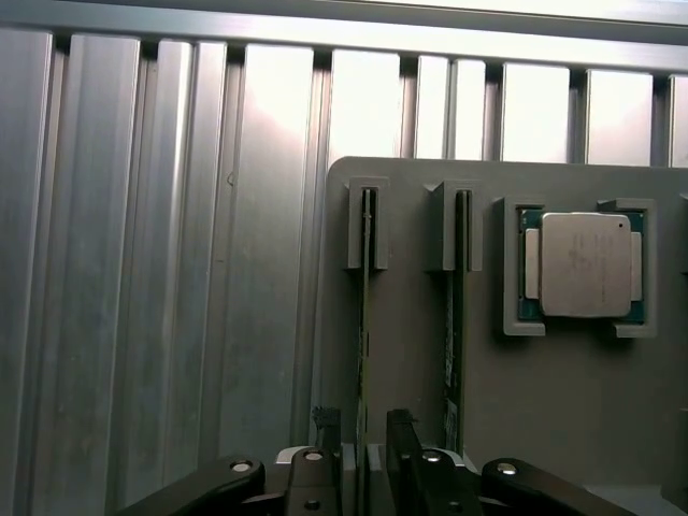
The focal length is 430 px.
What's the actual width across the square silver processor at (586, 268)? Answer in cm. Format: JSON
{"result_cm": 3.8}

If I'm looking through this camera, how far away is the square silver processor at (586, 268)? Answer in cm. Format: JSON
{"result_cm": 17.1}

